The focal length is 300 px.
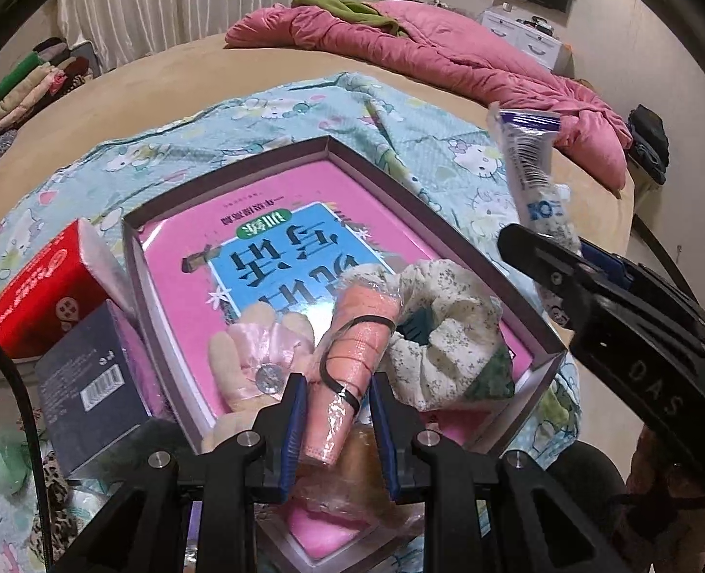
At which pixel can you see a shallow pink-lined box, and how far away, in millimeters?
[409, 212], 253 millimeters

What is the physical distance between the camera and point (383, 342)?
0.429ft

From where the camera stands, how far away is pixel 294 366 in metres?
0.148

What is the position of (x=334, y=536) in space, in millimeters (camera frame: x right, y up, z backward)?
(-8, -133, -117)

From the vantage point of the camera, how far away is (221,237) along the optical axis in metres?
0.228

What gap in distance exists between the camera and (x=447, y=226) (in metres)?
0.226

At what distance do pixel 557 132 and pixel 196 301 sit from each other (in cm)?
24.4

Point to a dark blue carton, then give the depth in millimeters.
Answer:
(90, 393), 94 millimeters

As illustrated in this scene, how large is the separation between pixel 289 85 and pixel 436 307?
520 millimetres

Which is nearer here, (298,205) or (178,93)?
(298,205)

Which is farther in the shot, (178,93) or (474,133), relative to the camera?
(178,93)

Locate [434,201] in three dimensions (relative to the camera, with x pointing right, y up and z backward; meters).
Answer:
(0.075, 0.077, -0.256)

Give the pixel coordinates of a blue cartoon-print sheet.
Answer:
(294, 112)

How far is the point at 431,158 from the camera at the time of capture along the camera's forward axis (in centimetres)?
33.1

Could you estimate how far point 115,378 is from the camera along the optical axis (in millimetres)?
101

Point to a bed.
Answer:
(159,77)

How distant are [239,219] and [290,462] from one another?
216 millimetres

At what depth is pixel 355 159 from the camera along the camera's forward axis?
276 mm

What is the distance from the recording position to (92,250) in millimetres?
130

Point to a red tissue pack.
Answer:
[38,296]

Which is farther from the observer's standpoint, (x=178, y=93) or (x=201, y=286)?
(x=178, y=93)

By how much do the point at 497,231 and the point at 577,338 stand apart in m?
0.230

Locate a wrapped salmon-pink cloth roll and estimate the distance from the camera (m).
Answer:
(358,354), 0.119 m
